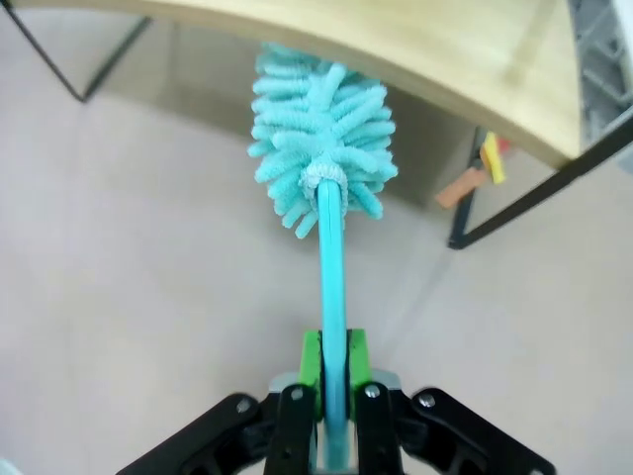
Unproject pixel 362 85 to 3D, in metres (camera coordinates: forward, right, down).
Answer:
(0.155, 0.027, -0.075)

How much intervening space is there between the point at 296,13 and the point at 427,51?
0.061 meters

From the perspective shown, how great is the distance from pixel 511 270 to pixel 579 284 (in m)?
0.075

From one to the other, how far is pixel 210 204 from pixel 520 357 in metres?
0.289

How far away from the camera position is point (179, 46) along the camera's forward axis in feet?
1.115

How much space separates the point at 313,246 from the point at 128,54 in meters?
0.317

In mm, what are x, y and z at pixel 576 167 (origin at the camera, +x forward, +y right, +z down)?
(137, 132, -39)

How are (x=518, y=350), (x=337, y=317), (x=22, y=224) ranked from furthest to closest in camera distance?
(x=22, y=224)
(x=518, y=350)
(x=337, y=317)

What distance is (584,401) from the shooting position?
0.758 ft

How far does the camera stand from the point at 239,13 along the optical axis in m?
0.142

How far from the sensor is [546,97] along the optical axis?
0.419 ft

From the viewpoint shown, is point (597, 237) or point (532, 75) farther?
point (597, 237)

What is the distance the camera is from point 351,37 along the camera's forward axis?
137 millimetres

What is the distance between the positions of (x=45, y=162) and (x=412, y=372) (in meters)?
0.425

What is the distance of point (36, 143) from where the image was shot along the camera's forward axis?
33.1cm

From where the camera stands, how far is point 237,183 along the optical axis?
29.8 centimetres

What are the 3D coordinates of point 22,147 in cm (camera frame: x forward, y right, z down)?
(33.3, -34.7, -12.2)

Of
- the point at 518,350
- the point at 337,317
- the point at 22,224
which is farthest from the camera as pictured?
the point at 22,224

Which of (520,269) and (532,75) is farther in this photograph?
(520,269)

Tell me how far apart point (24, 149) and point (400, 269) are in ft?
1.444

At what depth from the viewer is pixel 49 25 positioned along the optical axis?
384mm

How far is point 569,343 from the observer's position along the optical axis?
24.4 cm

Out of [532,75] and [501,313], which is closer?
[532,75]
